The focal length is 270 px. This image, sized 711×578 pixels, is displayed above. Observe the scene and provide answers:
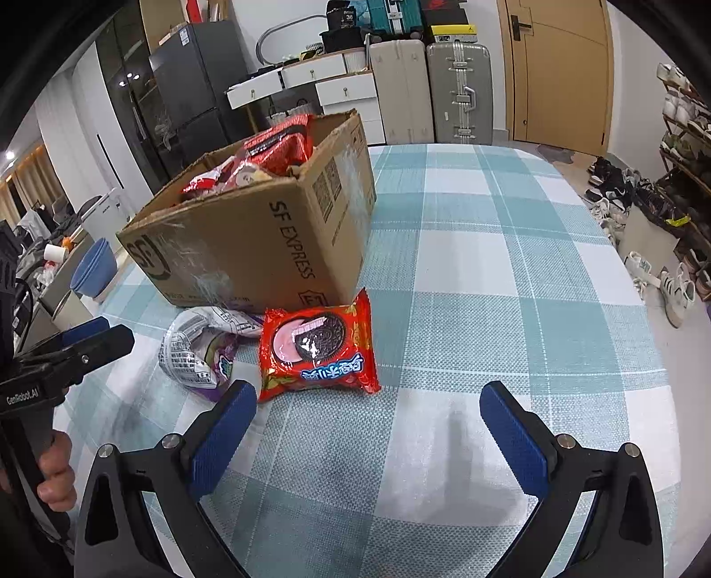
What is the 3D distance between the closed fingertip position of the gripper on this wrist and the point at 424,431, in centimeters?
4.8

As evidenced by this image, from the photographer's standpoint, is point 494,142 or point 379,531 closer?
point 379,531

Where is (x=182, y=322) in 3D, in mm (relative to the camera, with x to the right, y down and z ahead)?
(-120, 9, 147)

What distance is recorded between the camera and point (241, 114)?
1.57 meters

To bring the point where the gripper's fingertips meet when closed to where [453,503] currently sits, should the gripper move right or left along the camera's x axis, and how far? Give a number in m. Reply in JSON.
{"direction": "right", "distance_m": 0.044}

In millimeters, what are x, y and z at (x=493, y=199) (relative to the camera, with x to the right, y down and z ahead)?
(148, -128, 281)

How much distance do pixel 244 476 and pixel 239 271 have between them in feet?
0.46

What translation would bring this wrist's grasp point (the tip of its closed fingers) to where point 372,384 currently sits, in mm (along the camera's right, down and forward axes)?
(1, 6, 19)

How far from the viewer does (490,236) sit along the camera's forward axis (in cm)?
23.9

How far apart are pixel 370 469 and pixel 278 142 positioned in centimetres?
22.3

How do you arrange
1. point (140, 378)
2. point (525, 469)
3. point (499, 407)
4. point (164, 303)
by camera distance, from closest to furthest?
1. point (525, 469)
2. point (499, 407)
3. point (140, 378)
4. point (164, 303)

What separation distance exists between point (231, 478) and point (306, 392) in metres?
0.08

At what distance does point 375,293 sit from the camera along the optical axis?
21.7 centimetres

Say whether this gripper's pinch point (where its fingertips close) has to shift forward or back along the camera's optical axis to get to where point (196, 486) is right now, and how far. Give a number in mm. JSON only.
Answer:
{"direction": "back", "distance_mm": 77}

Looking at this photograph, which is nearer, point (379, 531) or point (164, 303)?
point (379, 531)

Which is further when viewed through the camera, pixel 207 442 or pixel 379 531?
pixel 379 531

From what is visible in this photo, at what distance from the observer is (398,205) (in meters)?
0.30

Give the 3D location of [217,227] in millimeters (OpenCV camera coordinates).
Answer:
(-94, -50, 146)

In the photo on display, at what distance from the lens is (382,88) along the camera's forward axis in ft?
4.15

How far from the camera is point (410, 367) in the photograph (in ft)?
0.56

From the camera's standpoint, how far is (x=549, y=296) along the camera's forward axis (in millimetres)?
184

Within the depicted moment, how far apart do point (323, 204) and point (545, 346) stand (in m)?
0.17

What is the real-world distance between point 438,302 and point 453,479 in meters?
0.12

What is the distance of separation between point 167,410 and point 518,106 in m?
2.51

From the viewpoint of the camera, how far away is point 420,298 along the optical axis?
0.21 metres

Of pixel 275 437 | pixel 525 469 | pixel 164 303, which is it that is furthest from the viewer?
pixel 164 303

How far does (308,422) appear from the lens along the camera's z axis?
15.7cm
